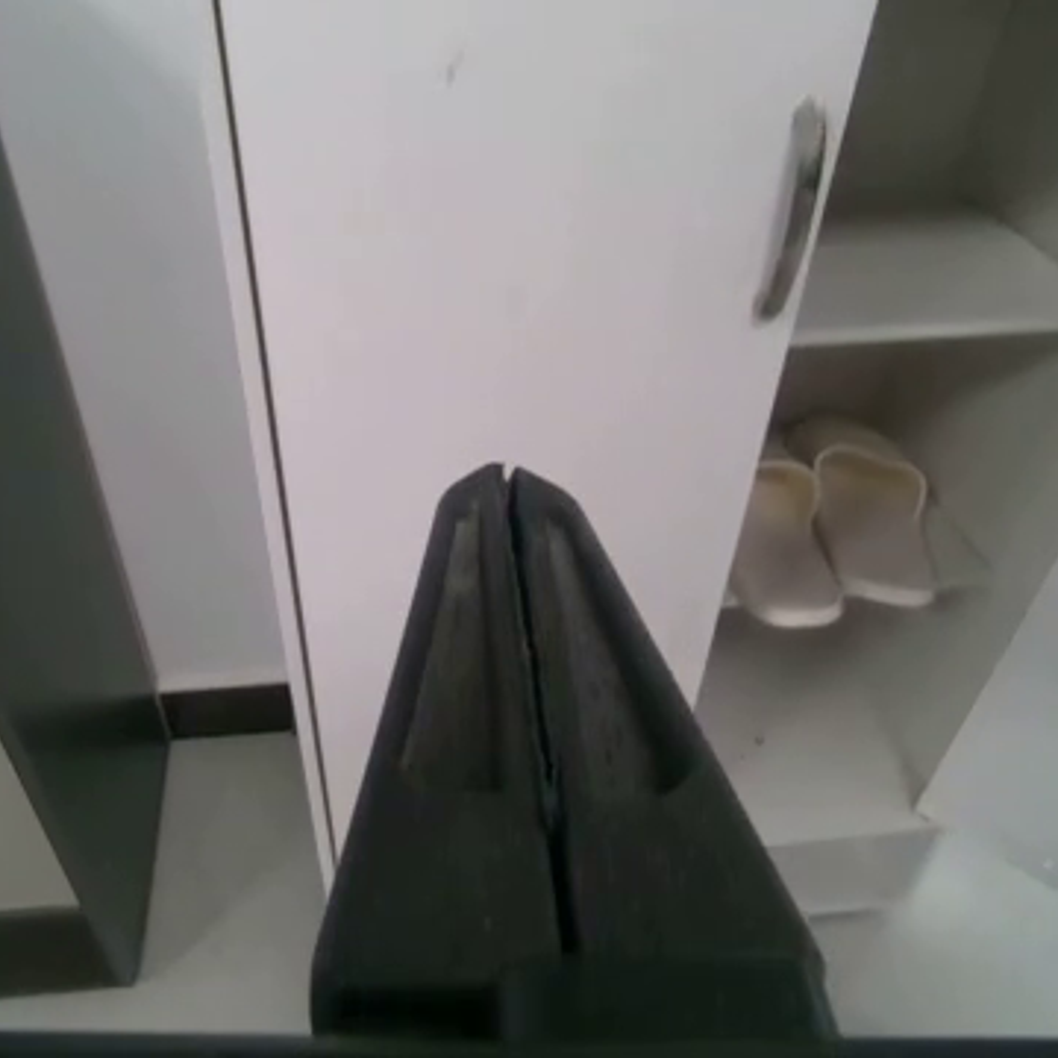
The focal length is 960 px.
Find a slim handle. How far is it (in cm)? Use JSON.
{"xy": [806, 119], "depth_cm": 35.7}
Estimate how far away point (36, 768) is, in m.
0.58
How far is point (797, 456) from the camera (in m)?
0.70
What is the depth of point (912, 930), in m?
0.79
